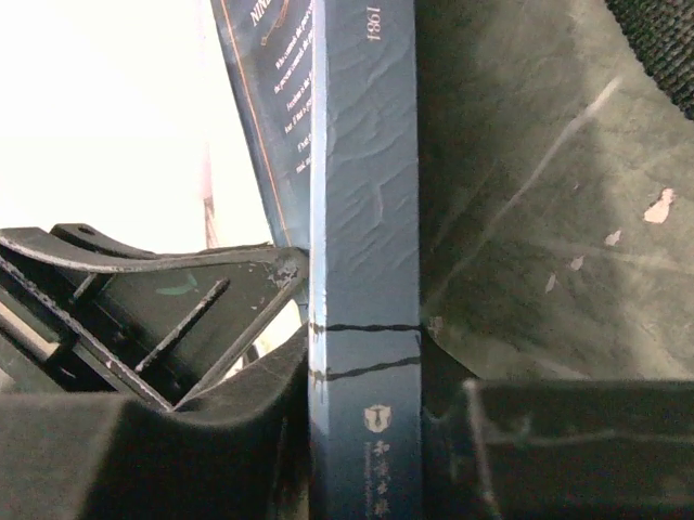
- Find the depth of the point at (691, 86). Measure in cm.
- 6 centimeters
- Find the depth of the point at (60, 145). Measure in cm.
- 45 centimeters
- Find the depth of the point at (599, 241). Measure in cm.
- 9 centimeters
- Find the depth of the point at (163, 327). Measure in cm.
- 20 centimeters
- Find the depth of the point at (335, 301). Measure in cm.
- 7 centimeters
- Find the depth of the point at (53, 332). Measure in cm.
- 18 centimeters
